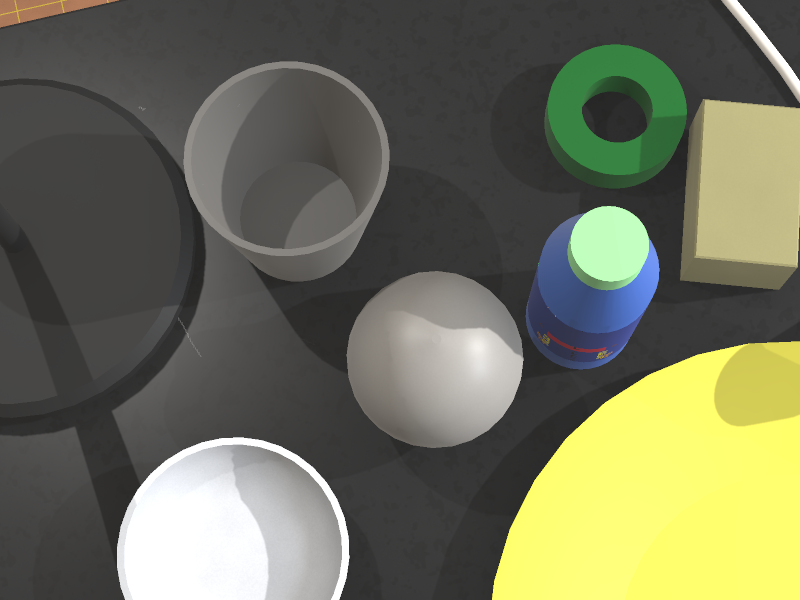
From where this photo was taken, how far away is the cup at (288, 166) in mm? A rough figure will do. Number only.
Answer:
775
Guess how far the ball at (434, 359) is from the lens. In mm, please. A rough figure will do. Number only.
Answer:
681
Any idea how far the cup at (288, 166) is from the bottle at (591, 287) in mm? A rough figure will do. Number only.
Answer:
178
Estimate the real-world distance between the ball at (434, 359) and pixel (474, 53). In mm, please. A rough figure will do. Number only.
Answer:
180
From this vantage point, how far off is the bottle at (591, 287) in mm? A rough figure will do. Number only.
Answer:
661
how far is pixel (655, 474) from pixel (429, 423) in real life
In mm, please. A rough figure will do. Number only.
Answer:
110
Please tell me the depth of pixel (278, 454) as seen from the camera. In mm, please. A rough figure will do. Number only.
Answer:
720
